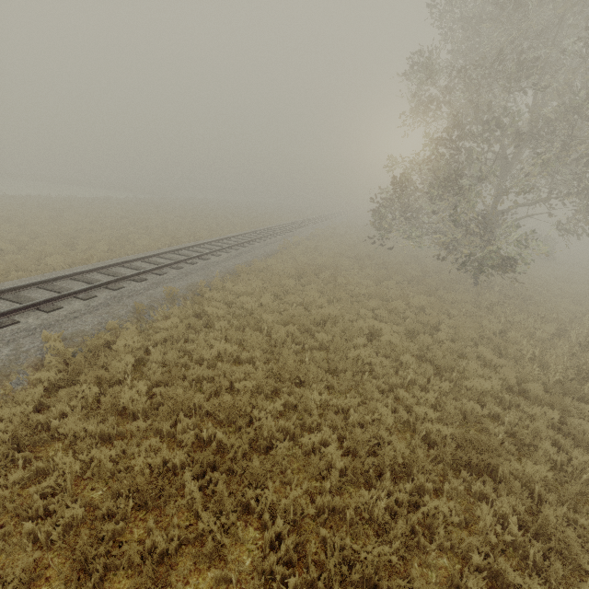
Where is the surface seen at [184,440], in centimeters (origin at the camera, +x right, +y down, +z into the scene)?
(-193, 256, 517)

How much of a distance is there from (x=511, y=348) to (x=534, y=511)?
6294 mm

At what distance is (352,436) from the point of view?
6.07 meters

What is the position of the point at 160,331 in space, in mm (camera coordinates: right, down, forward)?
(-4085, 1137, 8984)

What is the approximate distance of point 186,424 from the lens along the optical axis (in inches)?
217

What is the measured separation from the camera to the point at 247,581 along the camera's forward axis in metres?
3.75

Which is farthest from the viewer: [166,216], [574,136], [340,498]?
[166,216]

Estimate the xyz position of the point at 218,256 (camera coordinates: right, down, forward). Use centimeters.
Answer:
(-412, -208, 1600)

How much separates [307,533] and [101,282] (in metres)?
9.74

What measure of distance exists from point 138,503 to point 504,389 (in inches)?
349

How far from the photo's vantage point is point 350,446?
574cm

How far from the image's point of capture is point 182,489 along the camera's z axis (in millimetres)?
4738

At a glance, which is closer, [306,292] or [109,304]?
[109,304]

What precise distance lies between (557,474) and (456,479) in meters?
2.25

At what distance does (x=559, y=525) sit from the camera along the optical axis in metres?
4.69

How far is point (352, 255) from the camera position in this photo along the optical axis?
22.0 m

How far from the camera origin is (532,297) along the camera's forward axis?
52.6 feet

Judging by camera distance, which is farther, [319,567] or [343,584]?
[319,567]

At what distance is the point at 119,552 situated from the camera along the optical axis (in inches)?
152

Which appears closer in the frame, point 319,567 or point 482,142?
point 319,567

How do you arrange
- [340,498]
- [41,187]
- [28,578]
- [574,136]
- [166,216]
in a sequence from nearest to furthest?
[28,578] → [340,498] → [574,136] → [166,216] → [41,187]

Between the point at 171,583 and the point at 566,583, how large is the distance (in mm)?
5360

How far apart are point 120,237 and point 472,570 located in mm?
21050
